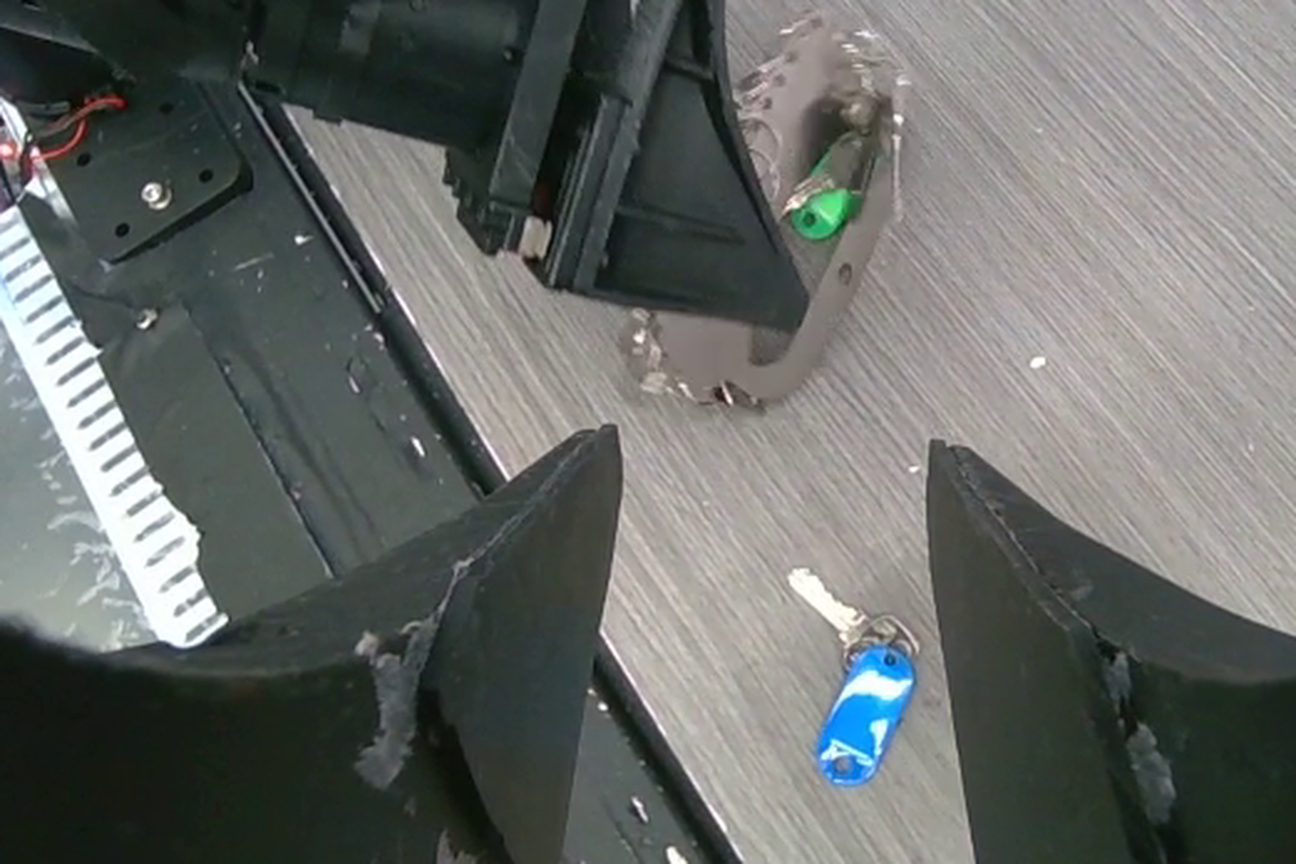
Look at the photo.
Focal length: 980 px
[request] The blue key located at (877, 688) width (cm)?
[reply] 2 cm
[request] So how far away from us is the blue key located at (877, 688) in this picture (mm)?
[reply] 332 mm
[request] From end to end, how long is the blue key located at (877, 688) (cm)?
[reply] 5 cm
